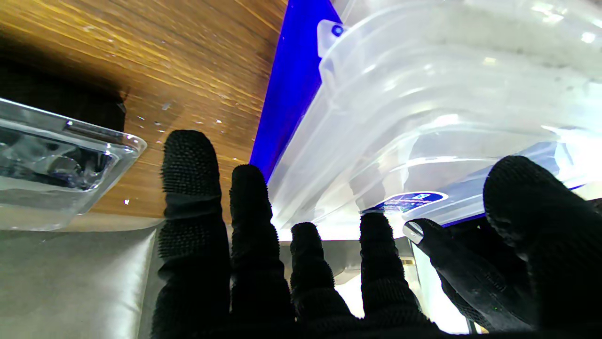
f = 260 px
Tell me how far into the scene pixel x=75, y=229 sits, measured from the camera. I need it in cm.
It's roughly 35.3 cm from the lens.

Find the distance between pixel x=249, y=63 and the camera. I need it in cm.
13.1 cm or so.

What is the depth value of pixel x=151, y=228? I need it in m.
Its depth is about 0.421 m.

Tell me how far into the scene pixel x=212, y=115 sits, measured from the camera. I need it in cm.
Around 16.5 cm.

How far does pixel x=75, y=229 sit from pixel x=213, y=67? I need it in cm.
37.9 cm

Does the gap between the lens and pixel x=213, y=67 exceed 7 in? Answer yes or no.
no

